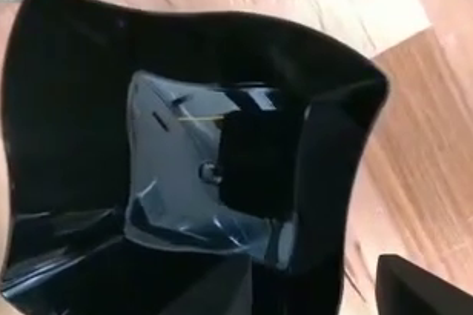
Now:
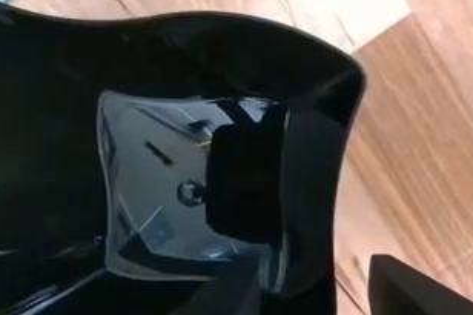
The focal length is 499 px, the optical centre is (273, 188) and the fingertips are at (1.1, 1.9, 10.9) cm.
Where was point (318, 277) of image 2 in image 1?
[325, 256]
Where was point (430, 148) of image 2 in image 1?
[435, 150]
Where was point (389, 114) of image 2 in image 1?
[401, 116]
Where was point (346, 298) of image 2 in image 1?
[347, 281]
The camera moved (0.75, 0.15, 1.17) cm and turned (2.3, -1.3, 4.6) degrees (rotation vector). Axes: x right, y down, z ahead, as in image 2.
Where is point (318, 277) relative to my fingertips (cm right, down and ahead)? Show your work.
Same point in image 1: (325, 256)
Lens distortion: small
Corrected for the turn = (325, 256) rotated by (-2.3, 1.3, -4.6) degrees = (343, 272)
Disparity in x = 343 - 318 = 25 px
Pixels from centre = 343 - 273 = 70 px
Depth = (focal length × move right - pixels from centre × move ahead) / disparity = (499 × 0.75 - 70 × 1.17) / 25 = (374.25 - 81.9) / 25 = 292.35 / 25 = 11.7 cm
Right of the camera = (x - centre x) × depth / focal length = (318 - 273) × 11.7 / 499 = 1.1 cm
Down from the camera = (y - centre y) × depth / focal length = (277 - 188) × 11.7 / 499 = 2.1 cm
From the fingertips = (right, down, depth) - fingertips = (1.1, 2.1, 11.7) - (1.1, 1.9, 10.9) = (0.0, 0.2, 0.8) cm
Between the fingers? maybe
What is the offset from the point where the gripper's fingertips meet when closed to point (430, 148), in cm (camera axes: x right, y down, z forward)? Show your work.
Same point in image 1: (435, 150)
Lens distortion: small
Corrected for the turn = (435, 150) rotated by (-2.3, 1.3, -4.6) degrees = (444, 156)
Disparity in x = 444 - 430 = 14 px
Pixels from centre = 444 - 273 = 171 px
Depth = (focal length × move right - pixels from centre × move ahead) / disparity = (499 × 0.75 - 171 × 1.17) / 14 = (374.25 - 200.07) / 14 = 174.18 / 14 = 12.4 cm
Right of the camera = (x - centre x) × depth / focal length = (430 - 273) × 12.4 / 499 = 3.9 cm
Down from the camera = (y - centre y) × depth / focal length = (148 - 188) × 12.4 / 499 = -1.0 cm
From the fingertips = (right, down, depth) - fingertips = (3.9, -1.0, 12.4) - (1.1, 1.9, 10.9) = (2.8, -2.9, 1.5) cm
Between the fingers? no
